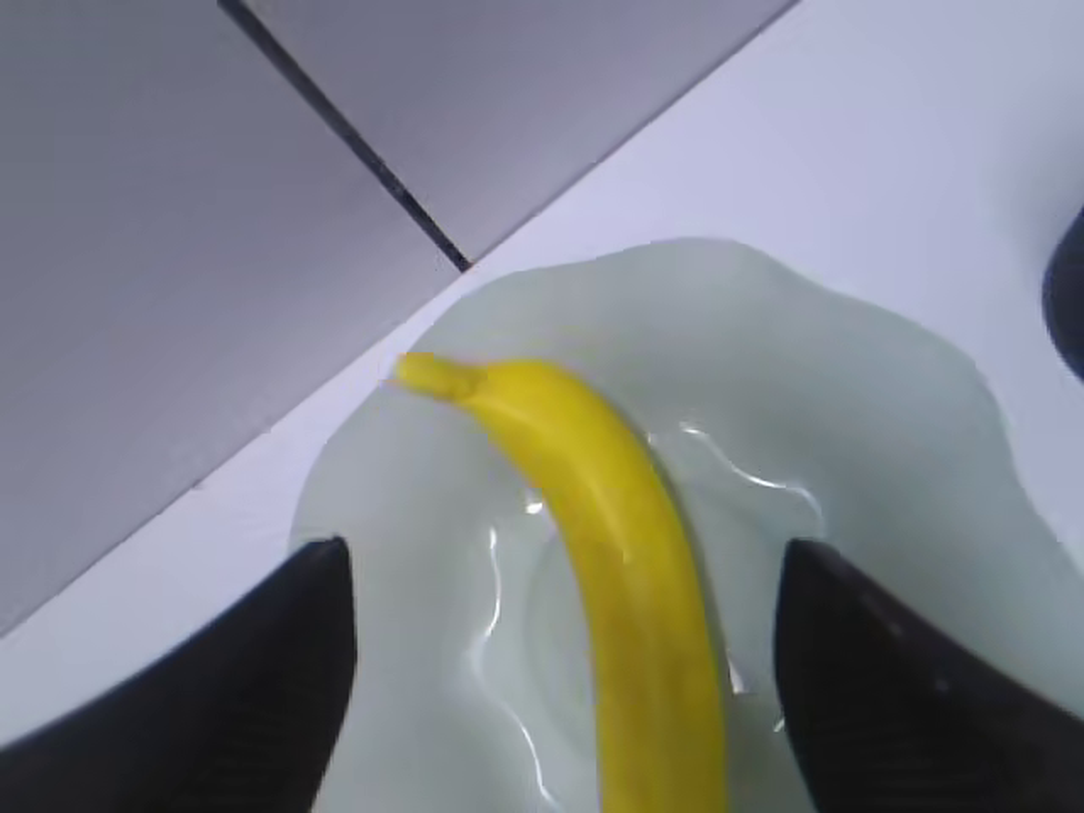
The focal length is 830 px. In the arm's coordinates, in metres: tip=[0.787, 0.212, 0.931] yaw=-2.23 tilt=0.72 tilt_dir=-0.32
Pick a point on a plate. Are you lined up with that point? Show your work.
Plate: at (881, 407)
Going straight down, the gripper lands at: (678, 615)
Offset right in the image ≈ 0.058 m
Offset up in the image ≈ 0.054 m
Image right, in the arm's axes = (cos(yaw), sin(yaw)) = (cos(-2.23), sin(-2.23)) = (-0.612, -0.790)
Image up, in the arm's axes = (-sin(yaw), cos(yaw)) = (0.790, -0.612)
Move = offset right × image right + offset up × image up = 0.058 × (-0.612, -0.790) + 0.054 × (0.790, -0.612) = (0.007, -0.079) m
New position = tip + move = (0.787, 0.212) + (0.007, -0.079) = (0.794, 0.133) m
Distance to move = √(0.007² + (-0.079)²) = 0.079 m
Lined up (within 0.02 m)? 0.079 ≥ 0.02, so no
